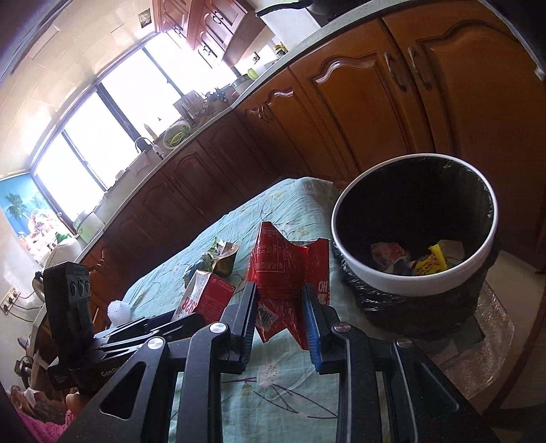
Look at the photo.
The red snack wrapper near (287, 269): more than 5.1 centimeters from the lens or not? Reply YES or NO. YES
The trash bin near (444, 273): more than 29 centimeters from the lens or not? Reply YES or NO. NO
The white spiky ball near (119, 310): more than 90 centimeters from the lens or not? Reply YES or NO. NO
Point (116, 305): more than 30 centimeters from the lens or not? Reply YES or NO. YES
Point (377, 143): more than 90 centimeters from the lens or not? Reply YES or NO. NO
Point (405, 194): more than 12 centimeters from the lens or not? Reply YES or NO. YES
